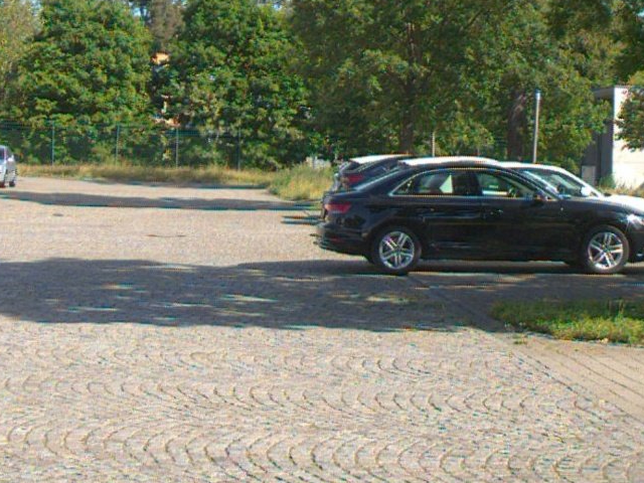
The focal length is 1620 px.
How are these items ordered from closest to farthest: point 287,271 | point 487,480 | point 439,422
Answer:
point 487,480 → point 439,422 → point 287,271

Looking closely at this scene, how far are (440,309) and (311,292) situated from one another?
7.77 ft

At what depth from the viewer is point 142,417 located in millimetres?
9571

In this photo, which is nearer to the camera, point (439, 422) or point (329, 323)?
point (439, 422)

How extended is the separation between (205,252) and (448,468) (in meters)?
17.9

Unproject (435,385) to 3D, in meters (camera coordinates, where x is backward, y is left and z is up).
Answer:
(-10.98, -0.75, -0.91)

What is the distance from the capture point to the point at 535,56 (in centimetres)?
4199

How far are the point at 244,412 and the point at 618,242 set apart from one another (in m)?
13.2

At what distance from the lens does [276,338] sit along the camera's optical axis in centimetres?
1361

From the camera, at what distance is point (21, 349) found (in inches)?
489

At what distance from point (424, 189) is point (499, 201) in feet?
3.34

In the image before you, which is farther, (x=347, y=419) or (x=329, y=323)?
(x=329, y=323)

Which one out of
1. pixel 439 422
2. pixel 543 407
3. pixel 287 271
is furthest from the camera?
pixel 287 271

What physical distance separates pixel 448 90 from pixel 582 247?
23.8 m

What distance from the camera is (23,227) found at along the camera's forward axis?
3199 cm

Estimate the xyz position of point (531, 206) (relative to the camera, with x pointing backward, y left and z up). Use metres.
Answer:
(-21.96, -2.81, 0.44)

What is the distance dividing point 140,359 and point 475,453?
158 inches

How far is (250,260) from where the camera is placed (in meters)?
24.3

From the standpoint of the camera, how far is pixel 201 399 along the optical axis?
1017cm

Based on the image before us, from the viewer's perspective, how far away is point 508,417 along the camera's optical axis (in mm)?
9750

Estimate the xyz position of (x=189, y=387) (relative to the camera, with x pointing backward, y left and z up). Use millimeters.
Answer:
(-10515, 854, -898)

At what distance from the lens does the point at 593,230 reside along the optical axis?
2217 cm

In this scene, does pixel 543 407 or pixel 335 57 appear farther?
pixel 335 57
